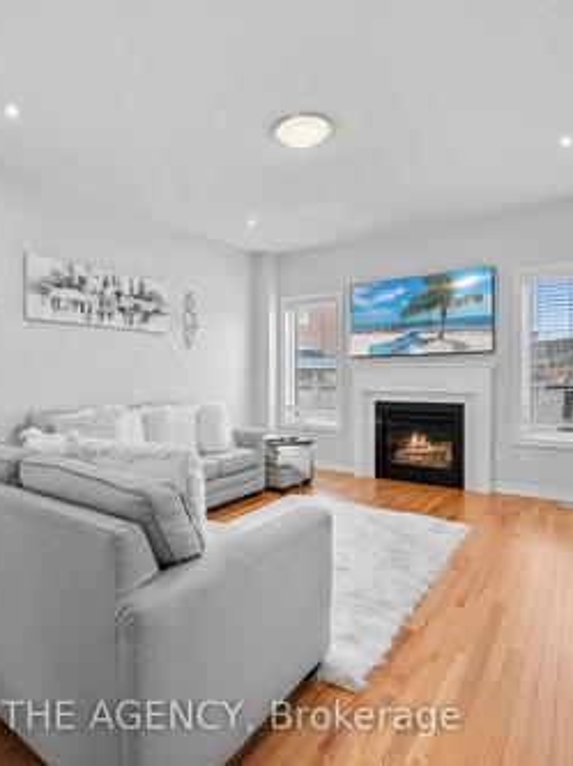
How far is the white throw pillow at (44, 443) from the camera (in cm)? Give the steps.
Opposite edges: (19, 436), (69, 447)
Real span ≈ 21.1 cm
Span in pixels = sqrt((69 - 19)^2 + (447 - 436)^2) = 51 px
Focal length ≈ 470 px
Depth = focal length * real span / span in pixels = 470 * 21.1 / 51 = 194.5 cm
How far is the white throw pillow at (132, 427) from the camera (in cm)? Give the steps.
Opposite edges: (134, 408), (134, 442)
Real span ≈ 28.9 cm
Span in pixels = 442 - 408 = 34 px
Depth = focal length * real span / span in pixels = 470 * 28.9 / 34 = 399.5 cm
